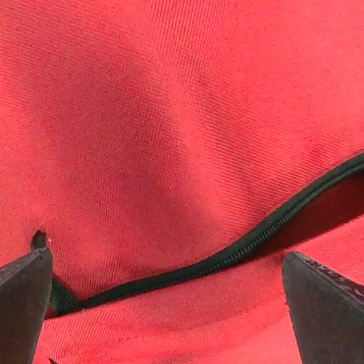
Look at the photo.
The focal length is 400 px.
distance, fingertips to the red fabric near 151,92:
0.063 meters.
fingers to the partly open black zip near 272,227 forward along the gripper's pointing direction:
0.018 meters.
the partly open black zip near 272,227 side relative to gripper (left/right):
Right.
